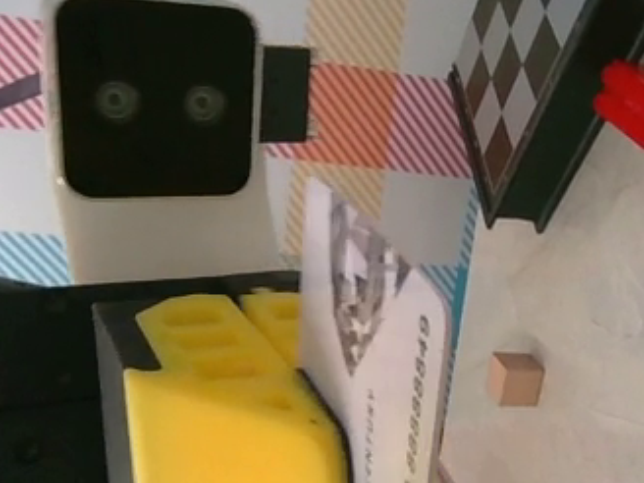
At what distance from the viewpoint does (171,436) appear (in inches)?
4.53

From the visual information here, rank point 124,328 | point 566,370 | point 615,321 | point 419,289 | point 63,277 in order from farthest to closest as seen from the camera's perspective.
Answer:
point 63,277, point 566,370, point 615,321, point 124,328, point 419,289

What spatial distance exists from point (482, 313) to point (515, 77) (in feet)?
0.703

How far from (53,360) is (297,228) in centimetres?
56.4

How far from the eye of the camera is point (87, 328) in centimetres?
16.6

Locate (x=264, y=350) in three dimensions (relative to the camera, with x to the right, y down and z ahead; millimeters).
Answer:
(-10, 19, 134)

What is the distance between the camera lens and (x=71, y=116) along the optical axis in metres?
0.165

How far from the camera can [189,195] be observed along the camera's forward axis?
178 mm

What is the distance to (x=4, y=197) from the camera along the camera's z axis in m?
0.668

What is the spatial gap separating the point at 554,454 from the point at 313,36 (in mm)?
410

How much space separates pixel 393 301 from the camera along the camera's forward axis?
8.9 cm

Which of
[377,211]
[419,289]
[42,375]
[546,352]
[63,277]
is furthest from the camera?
[377,211]

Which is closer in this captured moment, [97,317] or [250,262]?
[97,317]

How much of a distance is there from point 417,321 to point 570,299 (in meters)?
0.452

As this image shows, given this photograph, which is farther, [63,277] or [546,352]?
[63,277]

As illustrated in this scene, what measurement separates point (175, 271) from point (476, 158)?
446 millimetres

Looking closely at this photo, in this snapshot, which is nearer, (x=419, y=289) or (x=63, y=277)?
(x=419, y=289)

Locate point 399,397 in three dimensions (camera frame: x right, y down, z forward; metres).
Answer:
(0.009, 0.018, 0.088)

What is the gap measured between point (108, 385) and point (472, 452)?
55.8cm

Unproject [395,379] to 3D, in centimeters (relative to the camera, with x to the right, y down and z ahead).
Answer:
(0.9, 1.6, 8.9)

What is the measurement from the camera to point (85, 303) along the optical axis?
166 mm

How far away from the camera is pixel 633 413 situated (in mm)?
417

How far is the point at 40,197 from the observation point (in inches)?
26.54
